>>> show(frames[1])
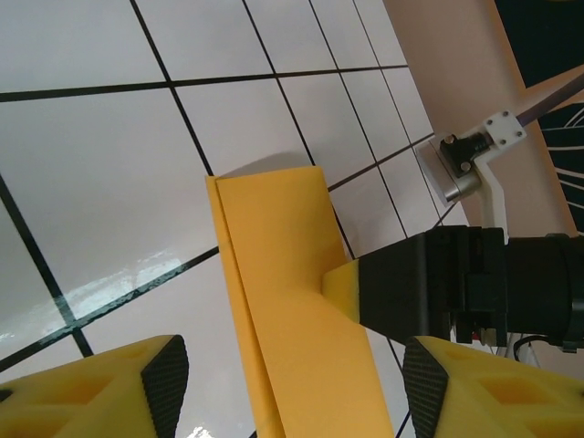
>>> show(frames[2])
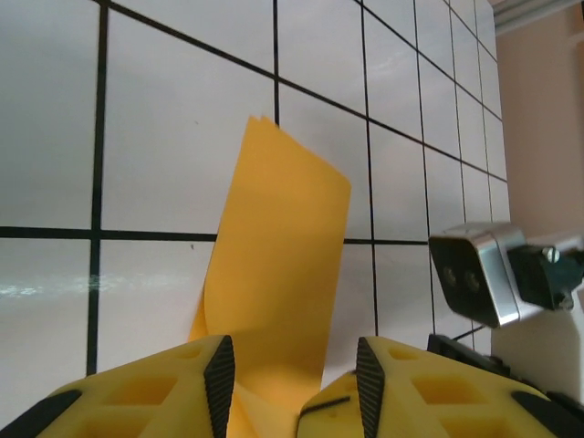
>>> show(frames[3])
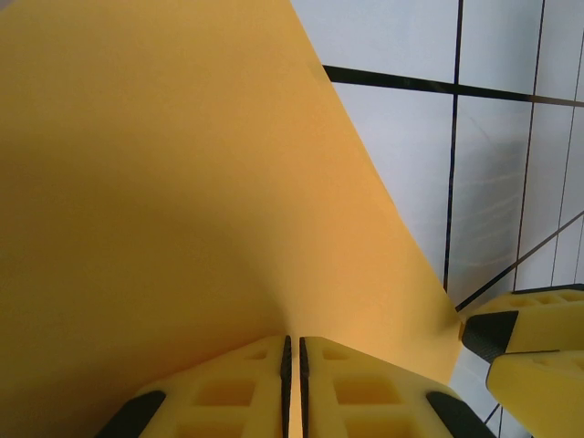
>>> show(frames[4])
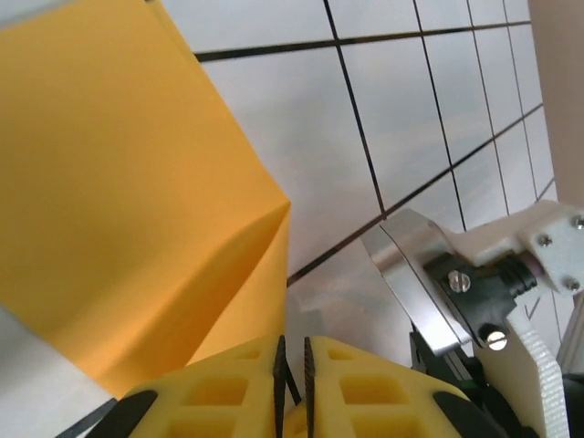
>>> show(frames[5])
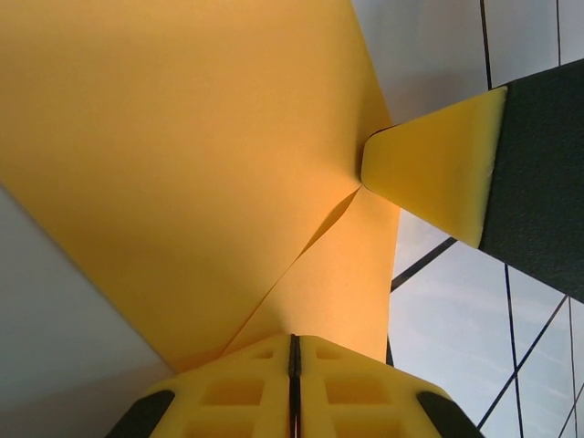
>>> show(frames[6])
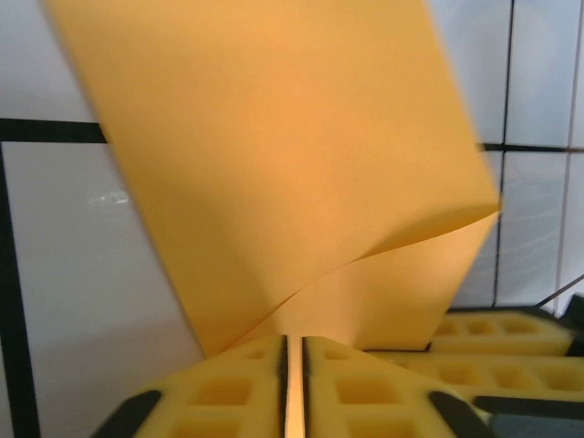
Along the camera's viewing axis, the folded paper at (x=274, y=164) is 96 mm out.
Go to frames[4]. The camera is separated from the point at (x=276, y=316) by 157 mm.
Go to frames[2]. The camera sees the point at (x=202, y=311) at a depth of 174 mm.
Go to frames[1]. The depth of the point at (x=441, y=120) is 541 mm.
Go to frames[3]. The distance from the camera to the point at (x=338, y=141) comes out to 100 mm.
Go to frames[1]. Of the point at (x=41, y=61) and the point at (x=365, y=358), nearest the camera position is the point at (x=41, y=61).
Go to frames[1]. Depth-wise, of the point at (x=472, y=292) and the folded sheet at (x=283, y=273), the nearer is the point at (x=472, y=292).
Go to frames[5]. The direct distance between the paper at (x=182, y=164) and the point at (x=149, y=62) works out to 21 mm.
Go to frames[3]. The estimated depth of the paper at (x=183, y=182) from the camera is 71 mm.
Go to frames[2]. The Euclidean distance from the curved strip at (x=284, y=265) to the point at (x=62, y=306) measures 115 mm.
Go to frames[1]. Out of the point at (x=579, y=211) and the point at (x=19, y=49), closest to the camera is the point at (x=19, y=49).
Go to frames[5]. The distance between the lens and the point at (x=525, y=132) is 72 mm.
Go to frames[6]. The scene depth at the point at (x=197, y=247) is 86 mm.
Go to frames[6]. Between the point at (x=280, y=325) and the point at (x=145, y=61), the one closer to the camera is the point at (x=145, y=61).
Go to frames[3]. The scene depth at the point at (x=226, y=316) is 83 mm.
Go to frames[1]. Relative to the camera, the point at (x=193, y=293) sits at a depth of 192 mm.
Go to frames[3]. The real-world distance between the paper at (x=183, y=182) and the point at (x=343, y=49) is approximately 58 mm.
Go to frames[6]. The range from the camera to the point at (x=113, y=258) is 75 mm.
